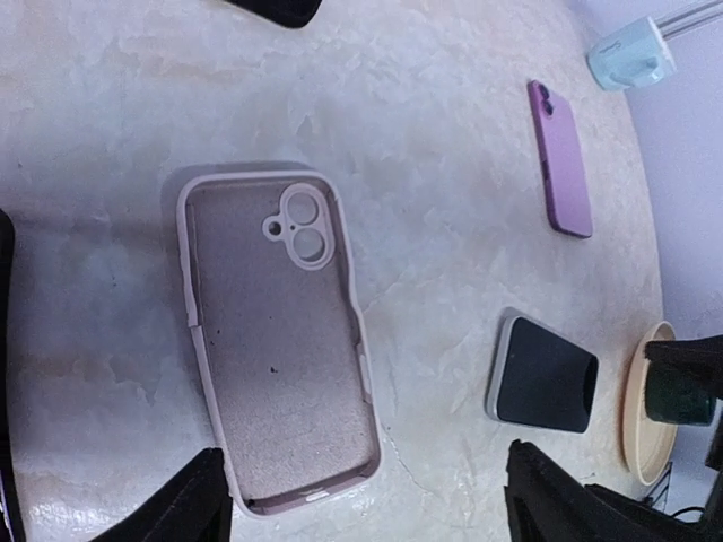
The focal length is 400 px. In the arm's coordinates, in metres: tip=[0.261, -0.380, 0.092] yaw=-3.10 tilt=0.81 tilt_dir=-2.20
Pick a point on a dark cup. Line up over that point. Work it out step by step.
Dark cup: pixel (673, 398)
Where the gripper would land: (261, 412)
Error right in the image ≈ 0.443 m
Error up in the image ≈ -0.064 m (measured parallel to the ground, though from here the point appears above the landing spot)
Image right, in the arm's axes = (cos(yaw), sin(yaw)) = (cos(-3.10), sin(-3.10)) = (-0.999, -0.042)
Image up, in the arm's axes = (-sin(yaw), cos(yaw)) = (0.042, -0.999)
Move = error right × image right + error up × image up = 0.443 × (-0.999, -0.042) + (-0.064) × (0.042, -0.999) = (-0.445, 0.045) m
Target = tip + move = (0.261, -0.380) + (-0.445, 0.045) = (-0.184, -0.335) m
Length of the move = √((-0.445)² + 0.045²) = 0.447 m
Lined up already (within 0.02 m)? 0.447 ≥ 0.02, so no
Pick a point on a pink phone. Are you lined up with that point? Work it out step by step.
Pink phone: pixel (560, 155)
Where the gripper would land: (261, 412)
Error right in the image ≈ 0.261 m
Error up in the image ≈ 0.183 m
Image right, in the arm's axes = (cos(yaw), sin(yaw)) = (cos(-3.10), sin(-3.10)) = (-0.999, -0.042)
Image up, in the arm's axes = (-sin(yaw), cos(yaw)) = (0.042, -0.999)
Move = error right × image right + error up × image up = 0.261 × (-0.999, -0.042) + 0.183 × (0.042, -0.999) = (-0.253, -0.194) m
Target = tip + move = (0.261, -0.380) + (-0.253, -0.194) = (0.008, -0.574) m
Length of the move = √((-0.253)² + (-0.194)²) = 0.319 m
Lined up (within 0.02 m)? 0.319 ≥ 0.02, so no
